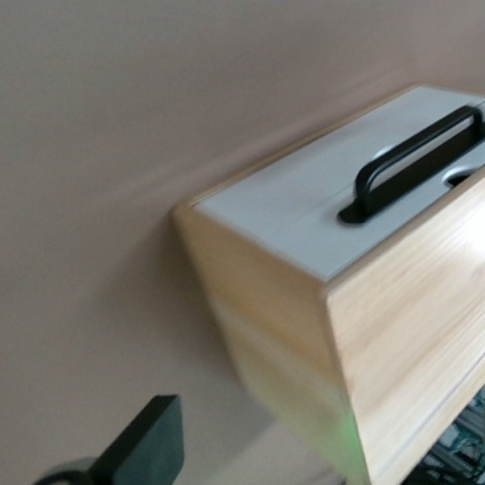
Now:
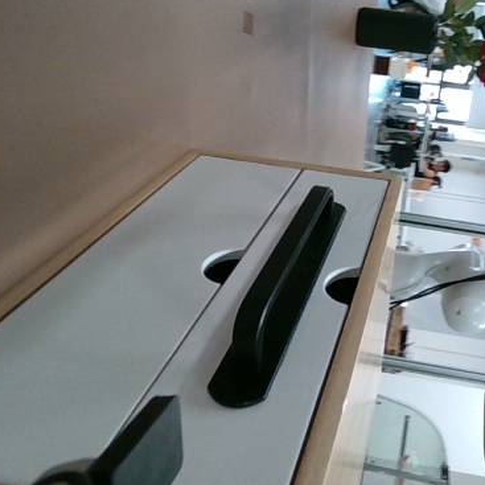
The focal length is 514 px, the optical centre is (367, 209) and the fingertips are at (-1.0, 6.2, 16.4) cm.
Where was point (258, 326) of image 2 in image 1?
[366, 181]
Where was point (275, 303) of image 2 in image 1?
[392, 176]
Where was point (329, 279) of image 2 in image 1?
[453, 173]
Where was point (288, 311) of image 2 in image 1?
[404, 184]
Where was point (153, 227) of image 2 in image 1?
[361, 130]
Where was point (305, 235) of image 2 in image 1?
[440, 140]
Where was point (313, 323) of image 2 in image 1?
[421, 195]
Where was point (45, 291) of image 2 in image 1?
[289, 157]
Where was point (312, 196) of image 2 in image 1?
[457, 112]
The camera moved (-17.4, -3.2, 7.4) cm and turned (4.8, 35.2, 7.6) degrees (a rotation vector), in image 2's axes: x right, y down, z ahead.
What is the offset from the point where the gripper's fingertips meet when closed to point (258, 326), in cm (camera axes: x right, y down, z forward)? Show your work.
Same point in image 1: (366, 181)
Lens distortion: small
With the camera's turn undone = (366, 181) rotated by (-4.8, -35.2, -7.6) degrees = (2, 249)
Shift in x = 2 − 258 = -256 px
Pixels from centre = 2 − 367 = -365 px
Depth = (focal length × move right − pixels from centre × move ahead) / shift = (514 × (-17.4) − (-365) × 7.4) / (-256) = (-8943.6 − (-2701)) / (-256) = -6242.6 / (-256) = 24.4 cm
Right of the camera = (x − centre x) × depth / focal length = (258 − 367) × 24.4 / 514 = -5.2 cm
Down from the camera = (y − centre y) × depth / focal length = (326 − 209) × 24.4 / 514 = 5.6 cm
Offset = (right, down, depth) − fingertips = (-5.2, 5.6, 24.4) − (-1.0, 6.2, 16.4) = (-4.2, -0.6, 8.0) cm
Between the fingers? no
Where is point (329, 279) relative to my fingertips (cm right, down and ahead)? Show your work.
Same point in image 1: (453, 173)
Lens distortion: small
With the camera's turn undone = (453, 173) rotated by (-4.8, -35.2, -7.6) degrees = (117, 227)
Shift in x = 117 − 329 = -212 px
Pixels from centre = 117 − 367 = -250 px
Depth = (focal length × move right − pixels from centre × move ahead) / shift = (514 × (-17.4) − (-250) × 7.4) / (-212) = (-8943.6 − (-1850)) / (-212) = -7093.6 / (-212) = 33.5 cm
Right of the camera = (x − centre x) × depth / focal length = (329 − 367) × 33.5 / 514 = -2.5 cm
Down from the camera = (y − centre y) × depth / focal length = (279 − 209) × 33.5 / 514 = 4.6 cm
Offset = (right, down, depth) − fingertips = (-2.5, 4.6, 33.5) − (-1.0, 6.2, 16.4) = (-1.5, -1.6, 17.1) cm
Between the fingers? no
